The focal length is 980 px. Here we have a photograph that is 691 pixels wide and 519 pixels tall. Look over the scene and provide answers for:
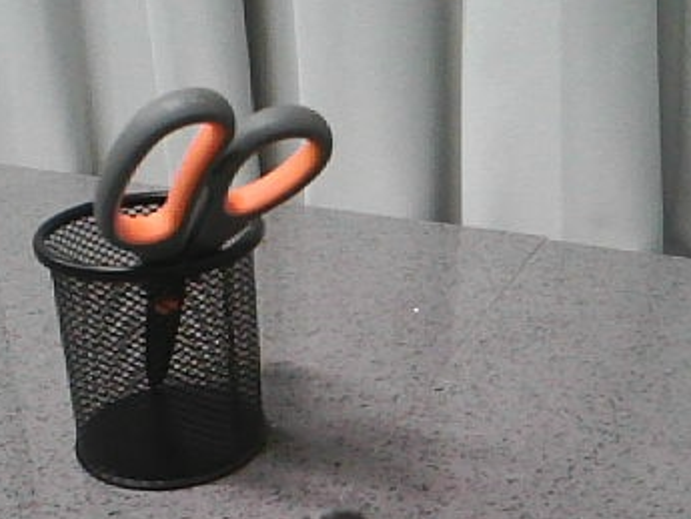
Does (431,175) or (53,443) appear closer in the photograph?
(53,443)

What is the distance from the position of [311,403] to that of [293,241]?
0.689 feet

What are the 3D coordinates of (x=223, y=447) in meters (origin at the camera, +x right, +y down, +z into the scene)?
(-0.051, 0.079, 0.406)

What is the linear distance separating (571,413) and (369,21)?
326mm

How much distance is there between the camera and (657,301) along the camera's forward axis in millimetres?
547

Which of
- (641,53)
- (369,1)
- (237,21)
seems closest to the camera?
(641,53)

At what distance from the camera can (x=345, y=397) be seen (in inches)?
17.89

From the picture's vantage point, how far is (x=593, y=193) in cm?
62.8

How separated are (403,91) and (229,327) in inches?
12.57

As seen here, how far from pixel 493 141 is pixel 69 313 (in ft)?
1.137

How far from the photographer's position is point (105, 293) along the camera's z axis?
0.382m

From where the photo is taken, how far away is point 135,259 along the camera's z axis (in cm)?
40.4

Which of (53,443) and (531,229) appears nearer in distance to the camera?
(53,443)

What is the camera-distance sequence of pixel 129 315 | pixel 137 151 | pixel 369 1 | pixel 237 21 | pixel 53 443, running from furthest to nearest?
pixel 237 21
pixel 369 1
pixel 53 443
pixel 129 315
pixel 137 151

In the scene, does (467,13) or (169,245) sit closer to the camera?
(169,245)

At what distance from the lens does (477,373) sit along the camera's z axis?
1.554 feet

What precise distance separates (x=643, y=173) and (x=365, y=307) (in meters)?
0.205

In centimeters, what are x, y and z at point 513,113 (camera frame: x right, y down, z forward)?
(10.7, -9.2, 63.5)

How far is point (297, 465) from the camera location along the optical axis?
0.401 m

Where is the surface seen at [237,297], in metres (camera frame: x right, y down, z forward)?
(-0.044, 0.015, 0.396)

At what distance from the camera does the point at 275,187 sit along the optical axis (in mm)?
344

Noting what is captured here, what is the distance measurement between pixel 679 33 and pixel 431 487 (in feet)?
1.173

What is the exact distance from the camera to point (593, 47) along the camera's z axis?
59.5 cm
